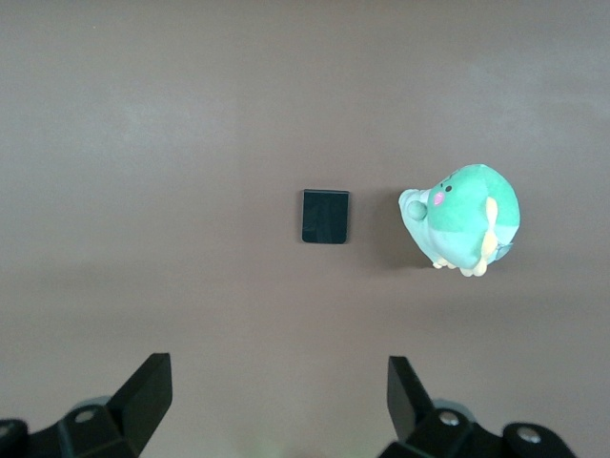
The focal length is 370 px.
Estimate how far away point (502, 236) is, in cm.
41.3
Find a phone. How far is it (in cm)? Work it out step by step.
Position in the image: (324, 216)
Endpoints: (324, 244), (326, 190)
Size in pixels = sqrt((326 - 324)^2 + (244 - 190)^2) = 54 px
True size: about 8.6 cm
Depth = focal length * true size / size in pixels = 370 * 8.6 / 54 = 58.9 cm
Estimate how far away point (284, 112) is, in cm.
57.5
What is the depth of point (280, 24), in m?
0.555
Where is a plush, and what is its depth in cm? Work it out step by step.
Position in the image: (464, 218)
Endpoints: (447, 177), (485, 270)
Size in pixels = sqrt((485 - 447)^2 + (270 - 177)^2) = 100 px
True size: about 11.8 cm
Depth = focal length * true size / size in pixels = 370 * 11.8 / 100 = 43.7 cm
